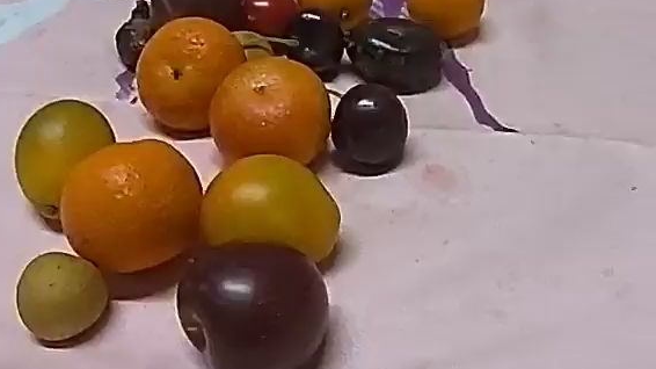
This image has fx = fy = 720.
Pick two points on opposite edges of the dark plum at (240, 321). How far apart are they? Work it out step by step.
Real size ≈ 3.8 cm
Edge pixels: (181, 321), (328, 321)
Size in pixels = 328 - 181 = 147 px
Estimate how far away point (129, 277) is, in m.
0.207
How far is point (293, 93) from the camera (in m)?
0.237
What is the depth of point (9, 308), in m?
0.194
